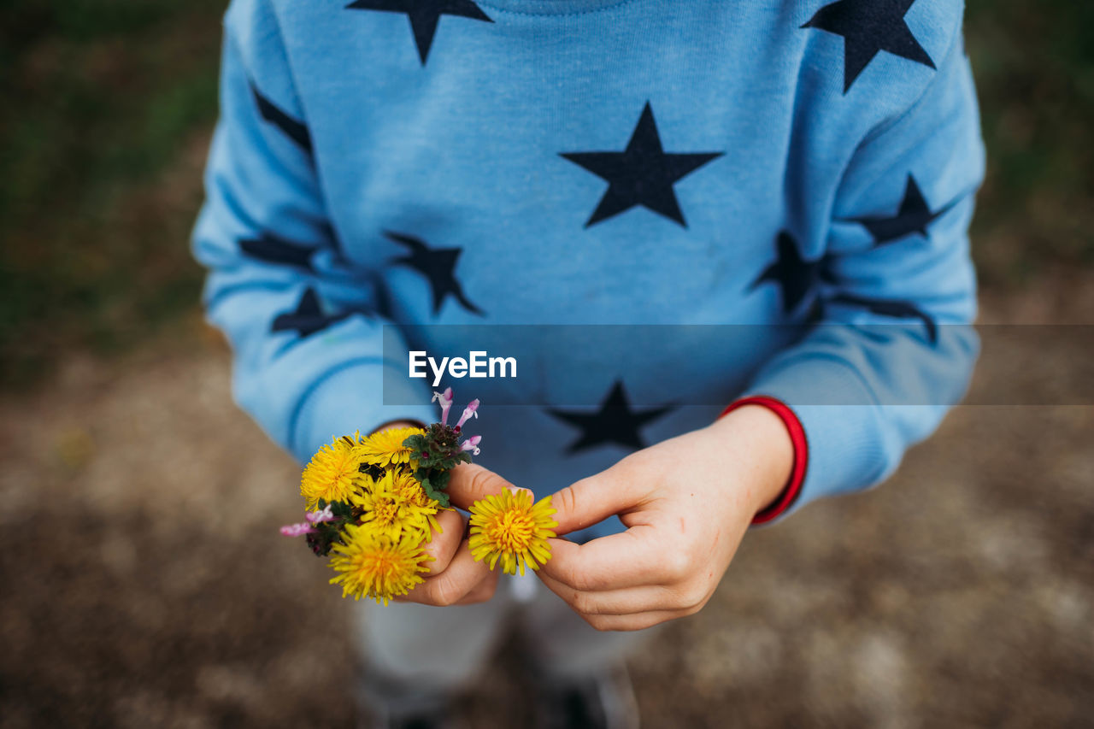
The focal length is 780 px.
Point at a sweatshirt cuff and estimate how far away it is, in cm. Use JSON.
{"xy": [355, 405], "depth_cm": 32.6}
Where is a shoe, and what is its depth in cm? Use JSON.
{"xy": [589, 702], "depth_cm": 62.8}
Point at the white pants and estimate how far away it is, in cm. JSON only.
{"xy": [473, 637], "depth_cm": 54.3}
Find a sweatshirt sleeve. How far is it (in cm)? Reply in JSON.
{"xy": [891, 293], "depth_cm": 36.0}
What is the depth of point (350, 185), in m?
0.347
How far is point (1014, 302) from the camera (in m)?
0.832
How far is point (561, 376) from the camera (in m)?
0.371
